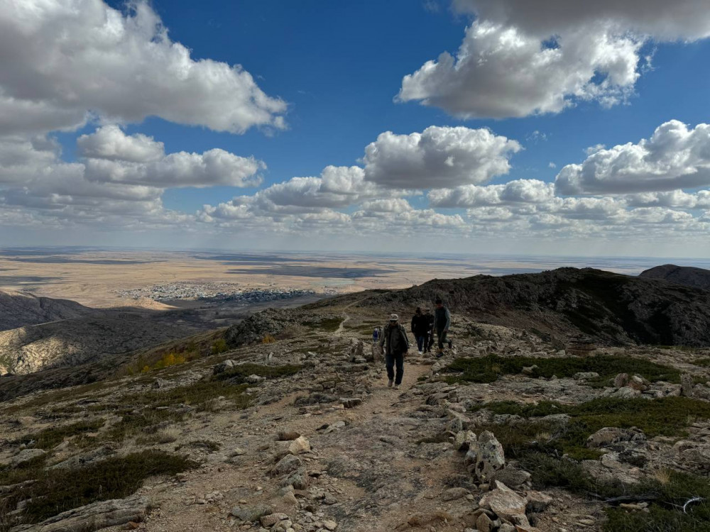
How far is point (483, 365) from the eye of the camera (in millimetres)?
22844

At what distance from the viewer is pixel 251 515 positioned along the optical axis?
7.97 meters

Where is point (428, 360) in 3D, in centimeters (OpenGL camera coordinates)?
(512, -660, -2633)

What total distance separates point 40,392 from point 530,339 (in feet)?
206

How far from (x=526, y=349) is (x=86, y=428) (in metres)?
30.2

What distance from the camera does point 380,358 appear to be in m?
28.1

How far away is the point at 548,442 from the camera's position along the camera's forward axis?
10133 mm

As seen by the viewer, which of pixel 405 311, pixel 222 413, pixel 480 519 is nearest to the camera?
pixel 480 519

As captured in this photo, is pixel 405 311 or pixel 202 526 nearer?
pixel 202 526

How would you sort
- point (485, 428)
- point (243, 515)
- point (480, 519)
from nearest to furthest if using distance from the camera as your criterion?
point (480, 519) < point (243, 515) < point (485, 428)

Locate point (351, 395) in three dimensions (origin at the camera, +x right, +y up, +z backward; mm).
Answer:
(-195, -6464, -18859)

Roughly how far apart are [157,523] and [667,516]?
9.70 meters

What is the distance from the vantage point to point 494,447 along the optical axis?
8930 millimetres

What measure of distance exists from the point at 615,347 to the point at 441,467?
3047 cm

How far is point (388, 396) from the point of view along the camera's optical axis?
730 inches

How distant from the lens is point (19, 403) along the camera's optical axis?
37938 millimetres

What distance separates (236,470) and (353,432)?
4.00 metres

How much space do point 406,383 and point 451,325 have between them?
104 ft

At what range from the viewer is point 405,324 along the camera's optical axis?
54.7 meters

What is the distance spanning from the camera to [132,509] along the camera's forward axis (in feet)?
27.5

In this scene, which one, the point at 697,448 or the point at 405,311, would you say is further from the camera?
the point at 405,311

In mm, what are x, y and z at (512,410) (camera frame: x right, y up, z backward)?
(5873, -5371, -14055)

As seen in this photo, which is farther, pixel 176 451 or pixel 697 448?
pixel 176 451
